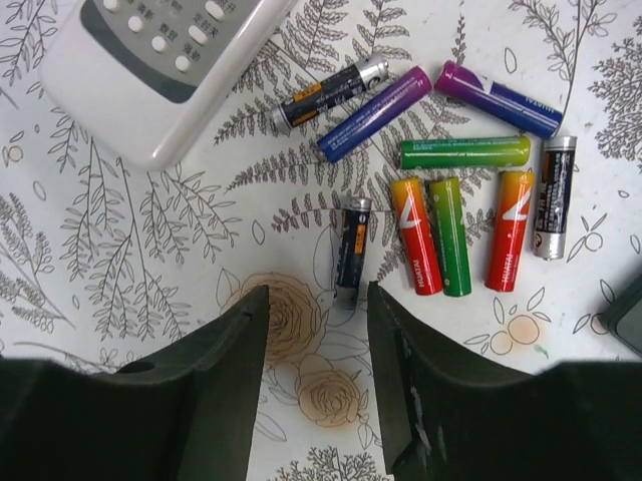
### How far forward, along the gripper's axis, is the grey-white buttoned remote at 150,71 from the tips of the jaws, in mm? Number only.
44

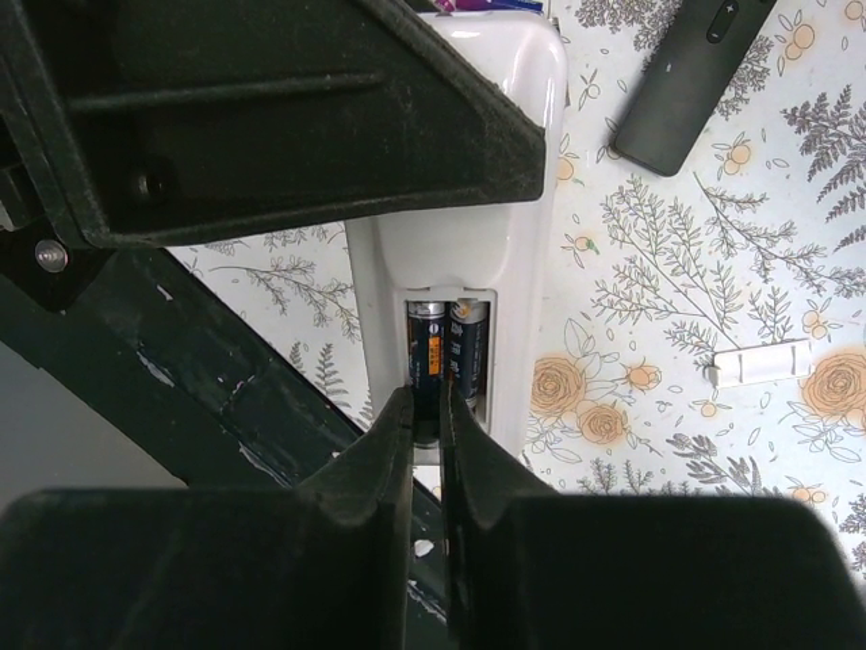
### How far forward, along the gripper's axis, is the slim black remote from the tips of the jaws, in mm? Number only.
185

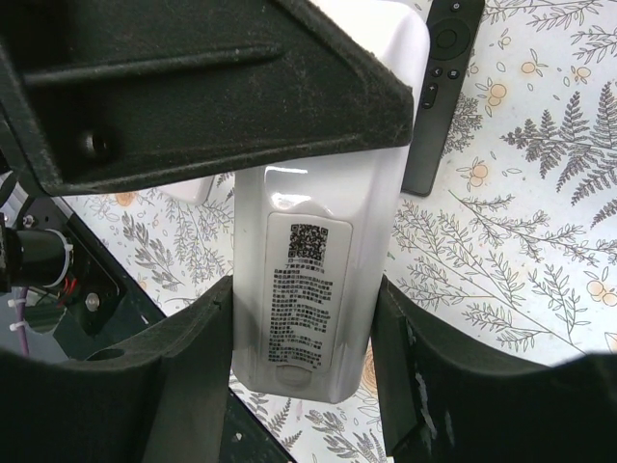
### How far forward, along the gripper's axis, is the black remote control at 439,87 from the tips of the jaws, in mm? Number only.
180

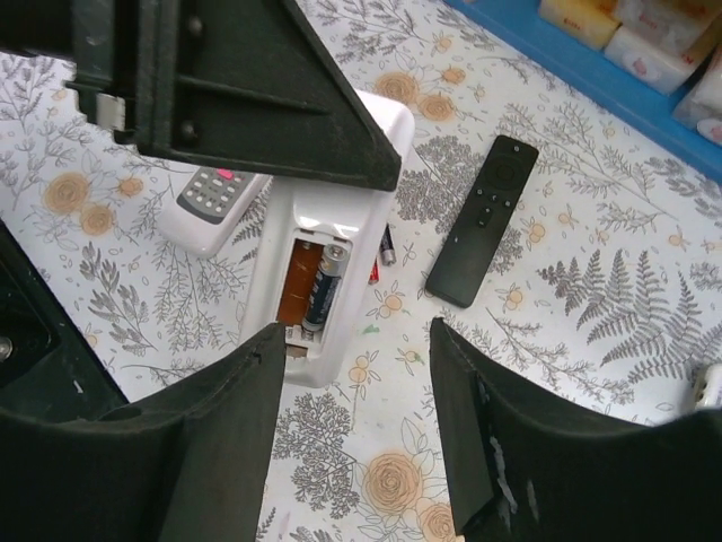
### How far forward, along the gripper's axis, is the grey-white button remote at 209,198 from the tips of the jaws, in mm? Number only.
194

